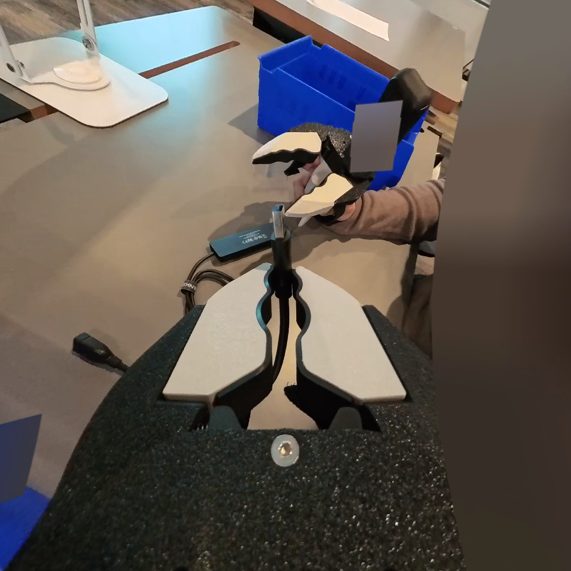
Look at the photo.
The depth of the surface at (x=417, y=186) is 394 millimetres.
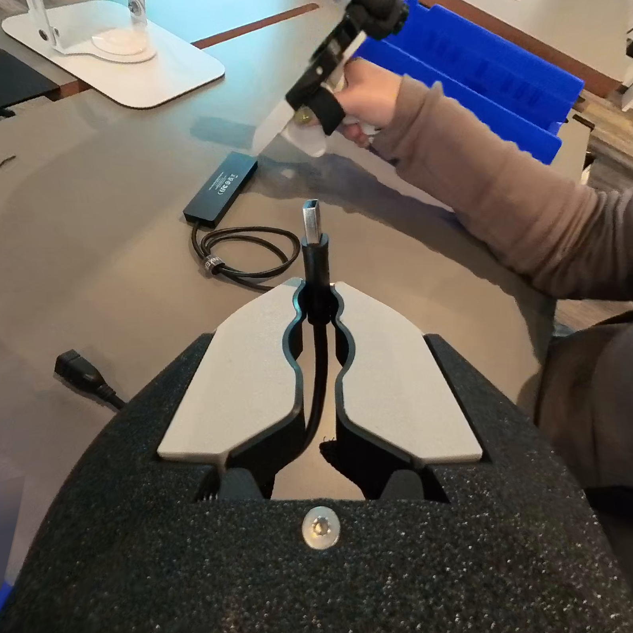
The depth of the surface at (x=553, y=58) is 608 millimetres.
